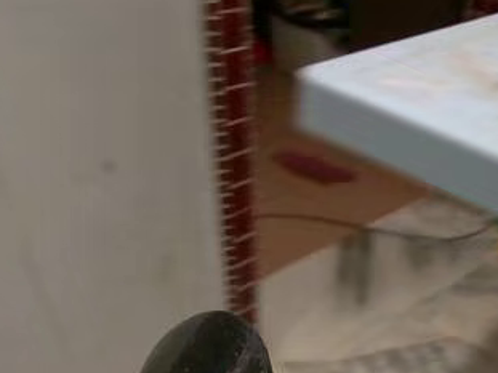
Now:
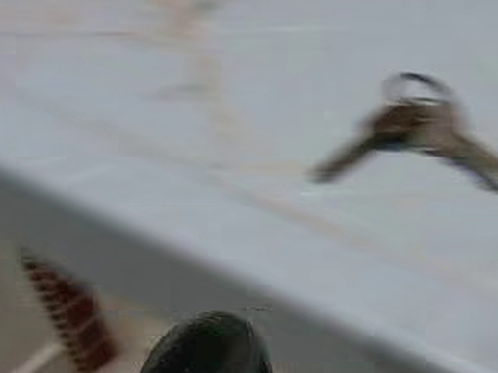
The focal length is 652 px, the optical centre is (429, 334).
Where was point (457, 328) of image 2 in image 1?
out of view
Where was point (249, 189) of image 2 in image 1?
out of view
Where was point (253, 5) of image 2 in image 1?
out of view
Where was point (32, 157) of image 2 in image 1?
[453, 133]
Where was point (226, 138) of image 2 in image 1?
out of view
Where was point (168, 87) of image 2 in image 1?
out of view
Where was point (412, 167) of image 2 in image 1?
out of view
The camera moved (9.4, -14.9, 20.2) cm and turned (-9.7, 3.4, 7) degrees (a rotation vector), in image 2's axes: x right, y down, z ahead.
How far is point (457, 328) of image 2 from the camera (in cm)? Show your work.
Match in image 1: out of view, so can't triangulate
Depth ≈ 17.1 cm
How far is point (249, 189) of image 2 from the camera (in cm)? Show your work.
Match in image 1: out of view, so can't triangulate
Depth ≈ 20.0 cm
